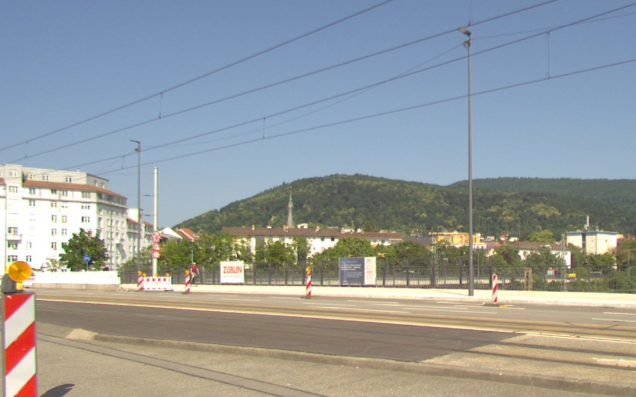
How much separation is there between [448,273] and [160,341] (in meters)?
24.7

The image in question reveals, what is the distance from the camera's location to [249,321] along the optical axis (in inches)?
523

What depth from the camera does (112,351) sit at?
1004cm

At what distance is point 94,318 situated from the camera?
15261mm

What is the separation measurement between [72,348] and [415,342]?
239 inches

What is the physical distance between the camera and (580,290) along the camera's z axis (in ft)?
86.1

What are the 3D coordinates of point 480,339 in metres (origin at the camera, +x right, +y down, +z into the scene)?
(2.64, 2.21, 8.98)

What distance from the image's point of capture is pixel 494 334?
957cm

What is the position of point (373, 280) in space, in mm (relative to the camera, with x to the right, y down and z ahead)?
(3614, 5052, 36691)

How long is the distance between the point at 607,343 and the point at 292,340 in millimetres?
4900

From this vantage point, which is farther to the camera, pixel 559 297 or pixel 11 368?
pixel 559 297

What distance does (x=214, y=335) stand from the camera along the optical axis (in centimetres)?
1051

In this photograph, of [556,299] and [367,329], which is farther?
[556,299]

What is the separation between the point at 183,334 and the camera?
10910 millimetres

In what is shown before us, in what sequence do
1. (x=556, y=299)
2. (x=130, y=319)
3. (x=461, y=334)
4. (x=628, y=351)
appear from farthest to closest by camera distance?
(x=556, y=299) > (x=130, y=319) > (x=461, y=334) > (x=628, y=351)

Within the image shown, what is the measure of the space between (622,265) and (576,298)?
3655 mm

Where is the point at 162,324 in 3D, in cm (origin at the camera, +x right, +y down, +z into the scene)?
(-327, 264, 1275)

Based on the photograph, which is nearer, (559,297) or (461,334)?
(461,334)

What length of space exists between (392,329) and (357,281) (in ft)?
89.9

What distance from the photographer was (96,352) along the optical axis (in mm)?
9990

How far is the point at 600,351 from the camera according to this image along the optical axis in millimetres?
7456

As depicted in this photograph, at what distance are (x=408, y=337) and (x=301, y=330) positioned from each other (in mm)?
2474

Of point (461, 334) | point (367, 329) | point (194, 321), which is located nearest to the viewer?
point (461, 334)
